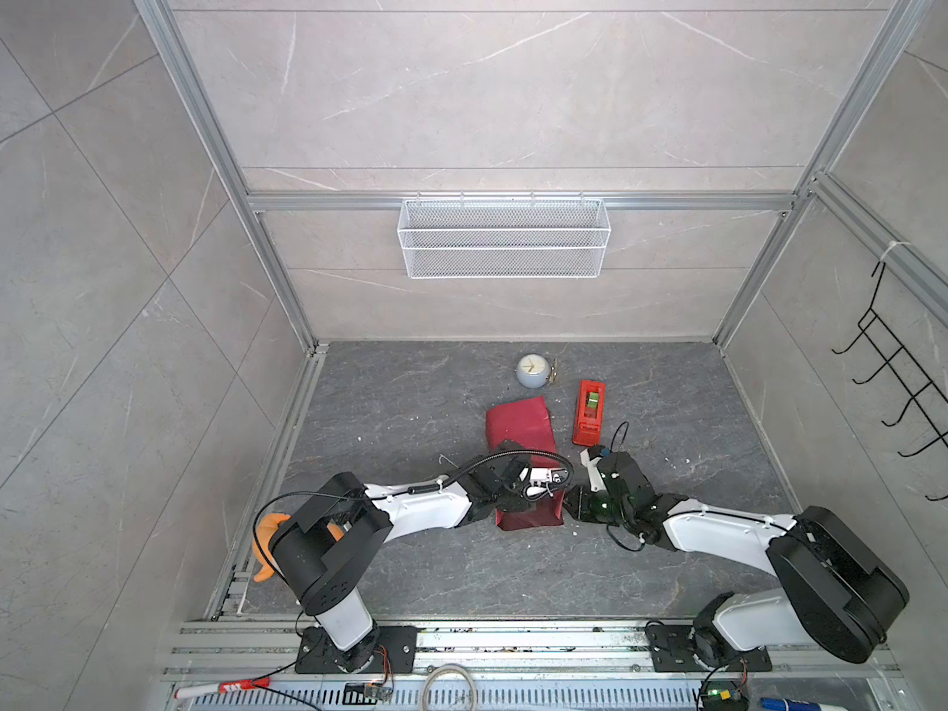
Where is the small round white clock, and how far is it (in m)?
(532, 370), 1.110 m
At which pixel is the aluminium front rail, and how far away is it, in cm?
(507, 666), 74.2 cm
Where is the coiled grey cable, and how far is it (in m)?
(431, 668), 0.731 m
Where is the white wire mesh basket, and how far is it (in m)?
(430, 245), 0.952 m
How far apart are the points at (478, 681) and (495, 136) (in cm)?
98.9
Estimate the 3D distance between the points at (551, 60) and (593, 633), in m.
1.008
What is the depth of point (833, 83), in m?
0.781
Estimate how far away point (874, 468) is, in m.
0.789
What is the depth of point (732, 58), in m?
0.750
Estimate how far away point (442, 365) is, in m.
1.181
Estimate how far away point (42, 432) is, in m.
0.538
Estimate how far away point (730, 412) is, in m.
1.083
